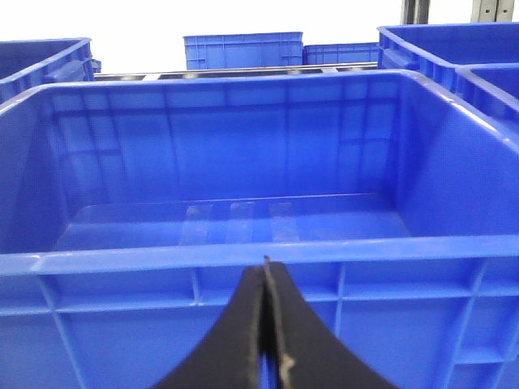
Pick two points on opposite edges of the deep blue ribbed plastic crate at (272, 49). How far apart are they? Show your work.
True size ≈ 35.4 cm
Edge pixels: (185, 53), (302, 48)
Size in the image = √((302 - 185)² + (53 - 48)²) = 117 px
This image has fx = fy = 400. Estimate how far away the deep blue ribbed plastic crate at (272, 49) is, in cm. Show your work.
Distance = focal length × true size / size in the image = 400 × 35.4 / 117 = 121.0 cm
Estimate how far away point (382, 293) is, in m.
0.182
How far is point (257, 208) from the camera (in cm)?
48.1
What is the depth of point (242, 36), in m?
1.194
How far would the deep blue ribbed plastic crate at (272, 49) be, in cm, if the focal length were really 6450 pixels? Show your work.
Distance = focal length × true size / size in the image = 6450 × 35.4 / 117 = 1951.5 cm
